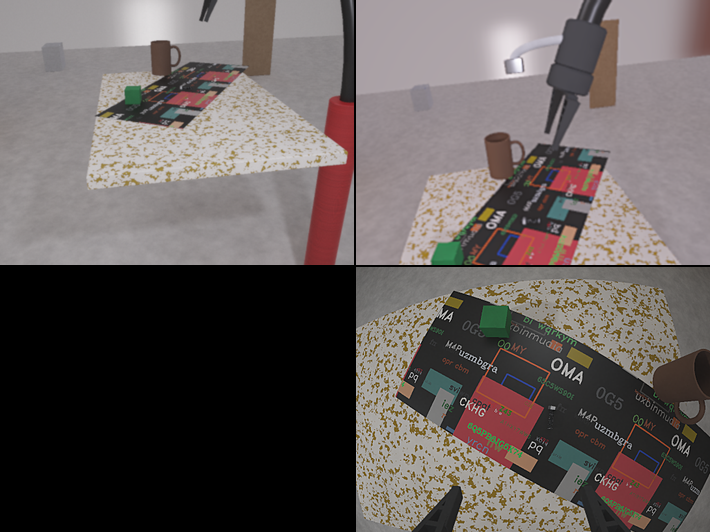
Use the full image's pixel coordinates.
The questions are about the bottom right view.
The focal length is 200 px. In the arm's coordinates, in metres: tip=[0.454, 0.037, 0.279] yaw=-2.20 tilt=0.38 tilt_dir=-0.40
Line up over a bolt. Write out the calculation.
Bolt: at (551, 416)
Spot straight below the gripper: (533, 446)
Offset right in the picture ~ 0.029 m
Offset up in the picture ~ 0.050 m
Picture right, in the arm's axes = (cos(yaw), sin(yaw)) = (cos(-2.20), sin(-2.20)) = (-0.589, -0.808)
Picture up, in the arm's axes = (-sin(yaw), cos(yaw)) = (0.808, -0.589)
Move = offset right * picture right + offset up * picture up = 0.029 * (-0.589, -0.808) + 0.050 * (0.808, -0.589) = (0.023, -0.053) m
Target = tip + move = (0.454, 0.037) + (0.023, -0.053) = (0.477, -0.016) m
Length of the move = sqrt(0.023**2 + (-0.053)**2) = 0.058 m
Already lined up (within 0.02 m)? 0.058 >= 0.02, so no
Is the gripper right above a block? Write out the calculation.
Block: at (496, 321)
Spot straight below the gripper: (533, 446)
Offset right in the picture ~ -0.054 m
Offset up in the picture ~ 0.198 m
Picture right, in the arm's axes = (cos(yaw), sin(yaw)) = (cos(-2.20), sin(-2.20)) = (-0.589, -0.808)
Picture up, in the arm's axes = (-sin(yaw), cos(yaw)) = (0.808, -0.589)
Move = offset right * picture right + offset up * picture up = -0.054 * (-0.589, -0.808) + 0.198 * (0.808, -0.589) = (0.192, -0.073) m
Target = tip + move = (0.454, 0.037) + (0.192, -0.073) = (0.646, -0.036) m
Length of the move = sqrt(0.192**2 + (-0.073)**2) = 0.205 m
Lined up (within 0.02 m)? 0.205 >= 0.02, so no
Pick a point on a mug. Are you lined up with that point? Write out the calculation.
Mug: at (684, 383)
Spot straight below the gripper: (533, 446)
Offset right in the picture ~ 0.221 m
Offset up in the picture ~ 0.098 m
Picture right, in the arm's axes = (cos(yaw), sin(yaw)) = (cos(-2.20), sin(-2.20)) = (-0.589, -0.808)
Picture up, in the arm's axes = (-sin(yaw), cos(yaw)) = (0.808, -0.589)
Move = offset right * picture right + offset up * picture up = 0.221 * (-0.589, -0.808) + 0.098 * (0.808, -0.589) = (-0.051, -0.236) m
Target = tip + move = (0.454, 0.037) + (-0.051, -0.236) = (0.403, -0.199) m
Length of the move = sqrt((-0.051)**2 + (-0.236)**2) = 0.241 m
Lined up (within 0.02 m)? 0.241 >= 0.02, so no
